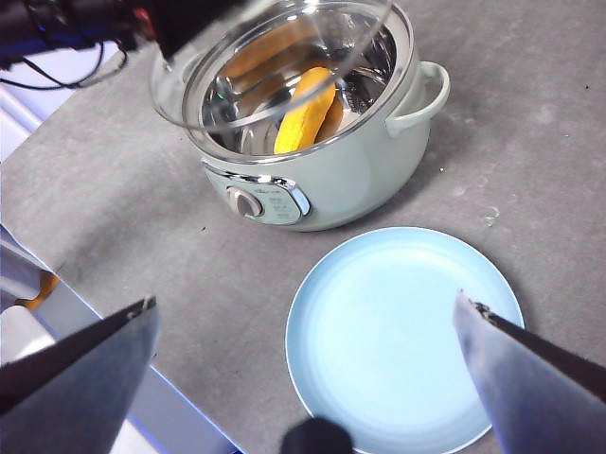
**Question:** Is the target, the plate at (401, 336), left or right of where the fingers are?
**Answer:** Right.

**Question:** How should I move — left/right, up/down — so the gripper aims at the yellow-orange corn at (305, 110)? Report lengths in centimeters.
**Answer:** Left: 0.5 centimetres, up: 2.3 centimetres.

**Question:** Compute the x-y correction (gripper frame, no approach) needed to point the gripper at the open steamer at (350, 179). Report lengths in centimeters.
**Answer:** Right: 3.7 centimetres, down: 2.7 centimetres.

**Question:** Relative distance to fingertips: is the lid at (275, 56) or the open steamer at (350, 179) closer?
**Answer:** The open steamer.

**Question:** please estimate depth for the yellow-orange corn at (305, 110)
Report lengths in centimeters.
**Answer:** ~45.2 centimetres.

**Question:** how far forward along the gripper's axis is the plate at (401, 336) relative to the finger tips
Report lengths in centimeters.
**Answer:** ~20.2 centimetres.

